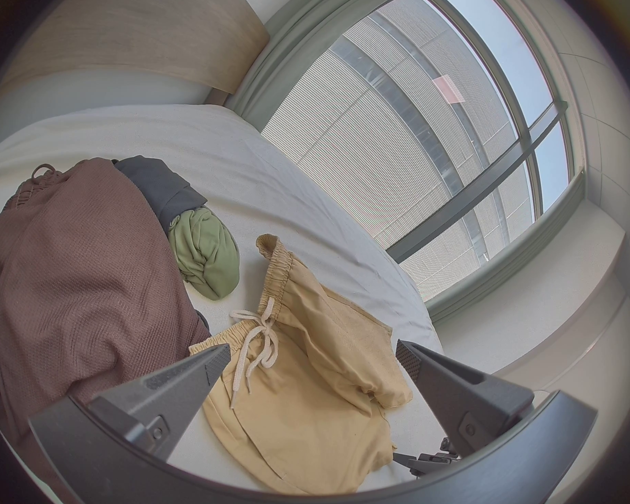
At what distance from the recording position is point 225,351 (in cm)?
8.1

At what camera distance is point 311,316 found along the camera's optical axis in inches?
8.51

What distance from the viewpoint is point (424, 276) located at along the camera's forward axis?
152.2 cm

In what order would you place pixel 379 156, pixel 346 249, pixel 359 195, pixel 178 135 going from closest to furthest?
1. pixel 178 135
2. pixel 346 249
3. pixel 379 156
4. pixel 359 195

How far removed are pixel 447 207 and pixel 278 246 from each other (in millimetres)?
1499

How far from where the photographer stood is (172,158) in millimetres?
281

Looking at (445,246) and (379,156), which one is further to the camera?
(445,246)

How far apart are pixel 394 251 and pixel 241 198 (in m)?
1.341

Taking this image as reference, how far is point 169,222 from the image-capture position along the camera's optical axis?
178 mm

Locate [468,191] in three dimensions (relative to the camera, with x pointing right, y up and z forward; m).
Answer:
(1.202, 0.479, 1.090)

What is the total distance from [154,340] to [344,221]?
88.6cm

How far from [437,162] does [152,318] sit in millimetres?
1549

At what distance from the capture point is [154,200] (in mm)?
165

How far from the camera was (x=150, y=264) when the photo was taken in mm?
140

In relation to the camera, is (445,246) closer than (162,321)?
No

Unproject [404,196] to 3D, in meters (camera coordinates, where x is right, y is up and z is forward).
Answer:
(0.666, 0.415, 1.217)

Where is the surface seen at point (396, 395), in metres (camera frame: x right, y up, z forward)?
(0.160, -0.275, 0.266)

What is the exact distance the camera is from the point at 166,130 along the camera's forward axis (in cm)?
31.0

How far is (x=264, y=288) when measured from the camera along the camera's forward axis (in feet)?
0.756

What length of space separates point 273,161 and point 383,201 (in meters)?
0.883

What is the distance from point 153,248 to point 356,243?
76.6 centimetres

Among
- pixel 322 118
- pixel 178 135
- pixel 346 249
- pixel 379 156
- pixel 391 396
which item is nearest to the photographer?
pixel 391 396

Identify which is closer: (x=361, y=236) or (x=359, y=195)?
(x=361, y=236)
